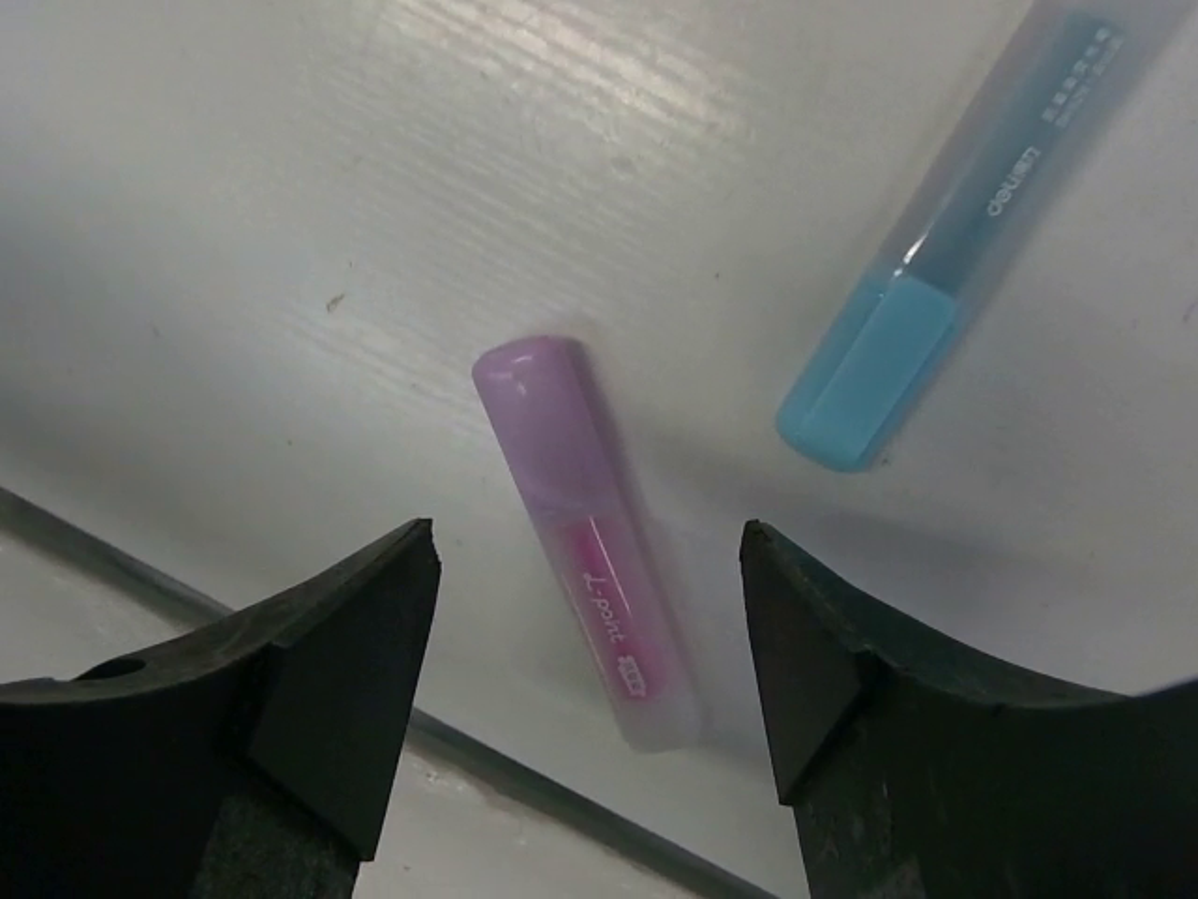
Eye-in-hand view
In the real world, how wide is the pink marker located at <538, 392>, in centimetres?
2.4 cm
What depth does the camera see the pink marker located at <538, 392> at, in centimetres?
17.5 cm
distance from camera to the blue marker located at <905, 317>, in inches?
6.0 in
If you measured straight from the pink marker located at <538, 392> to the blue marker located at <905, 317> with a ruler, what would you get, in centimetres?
8.3 cm
